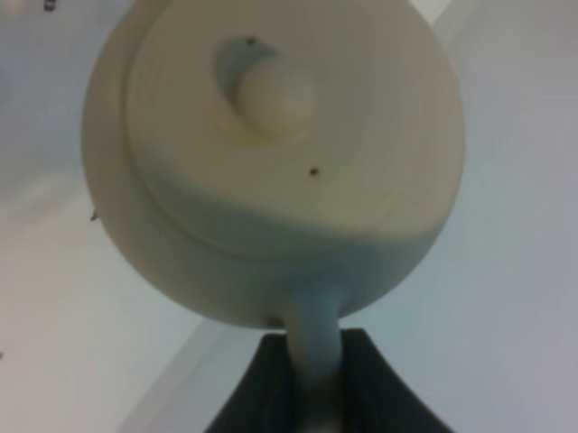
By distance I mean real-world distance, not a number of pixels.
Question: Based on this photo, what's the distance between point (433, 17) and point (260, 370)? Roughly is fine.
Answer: 16 inches

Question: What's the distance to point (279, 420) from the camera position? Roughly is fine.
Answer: 3 inches

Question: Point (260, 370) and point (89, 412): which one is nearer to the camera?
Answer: Point (260, 370)

